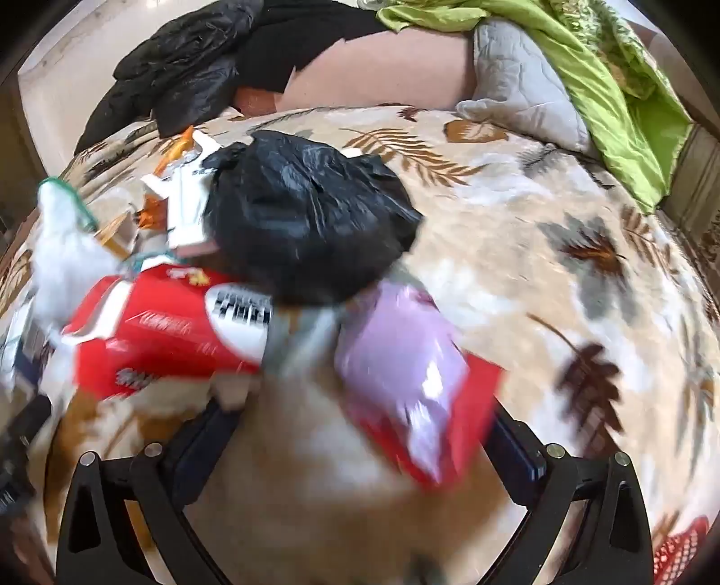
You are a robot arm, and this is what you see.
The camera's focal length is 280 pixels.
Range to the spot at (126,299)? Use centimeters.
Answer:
8.2 centimeters.
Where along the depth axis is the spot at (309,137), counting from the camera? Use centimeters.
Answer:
27.7 centimeters.
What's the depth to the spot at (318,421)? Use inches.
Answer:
4.3 inches.
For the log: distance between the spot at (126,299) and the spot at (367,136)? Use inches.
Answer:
11.8 inches.
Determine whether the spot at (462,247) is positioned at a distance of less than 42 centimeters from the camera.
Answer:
Yes.
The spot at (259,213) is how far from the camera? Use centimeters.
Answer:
9.5 centimeters.
